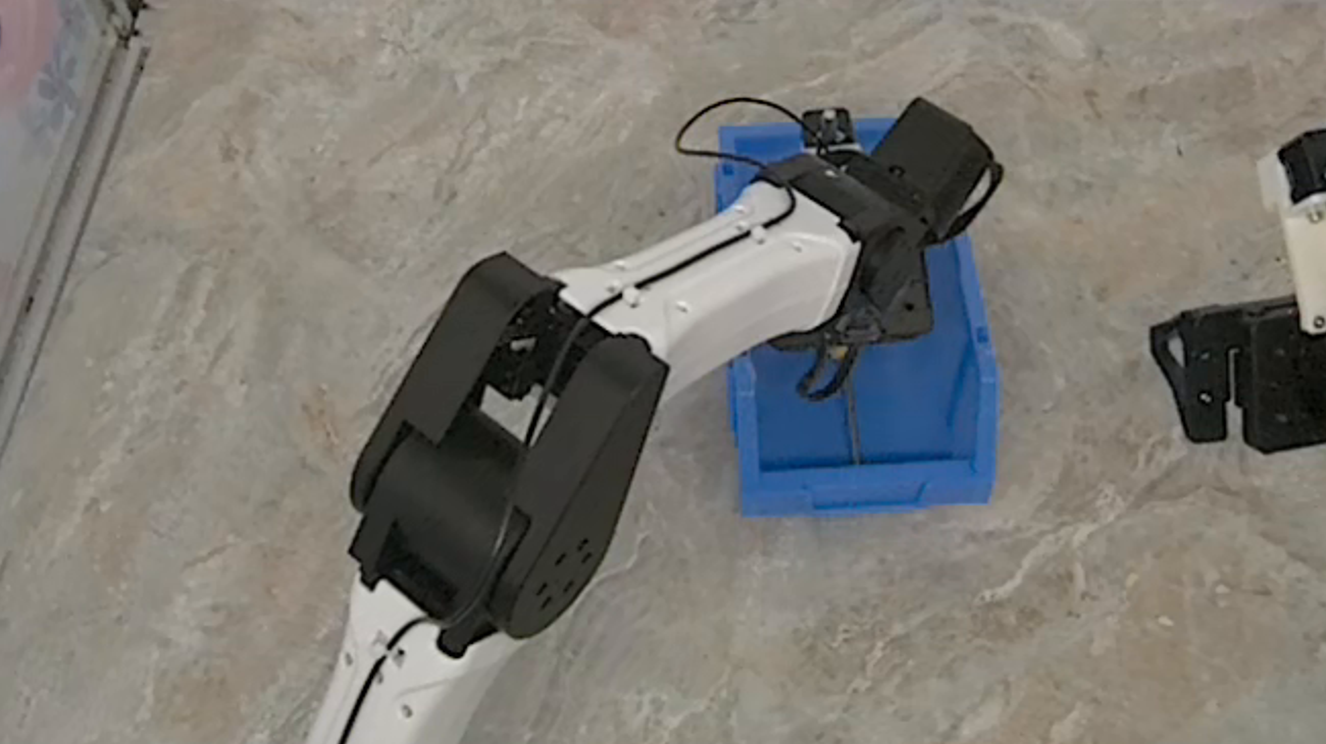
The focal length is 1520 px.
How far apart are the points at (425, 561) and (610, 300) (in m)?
0.125
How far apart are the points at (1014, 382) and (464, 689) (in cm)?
48.6
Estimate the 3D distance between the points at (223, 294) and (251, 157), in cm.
12.1
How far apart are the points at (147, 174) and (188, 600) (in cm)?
34.0
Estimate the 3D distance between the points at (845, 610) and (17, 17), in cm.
74.2
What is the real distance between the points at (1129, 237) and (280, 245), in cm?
60.0
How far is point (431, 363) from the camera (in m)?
0.607
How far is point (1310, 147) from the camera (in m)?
0.704
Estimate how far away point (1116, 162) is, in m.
1.121
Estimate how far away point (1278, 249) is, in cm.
107.5
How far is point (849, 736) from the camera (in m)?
0.864
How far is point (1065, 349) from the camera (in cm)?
102.2
